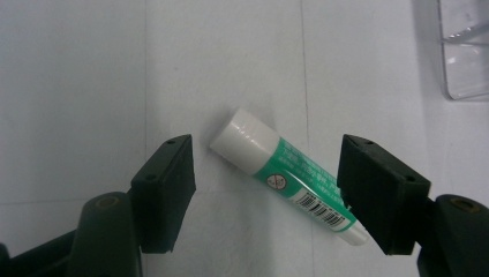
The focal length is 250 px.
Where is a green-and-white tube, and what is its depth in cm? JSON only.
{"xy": [291, 173], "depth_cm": 12.0}
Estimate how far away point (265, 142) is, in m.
0.118
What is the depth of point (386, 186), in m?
0.071
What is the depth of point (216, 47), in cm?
14.1
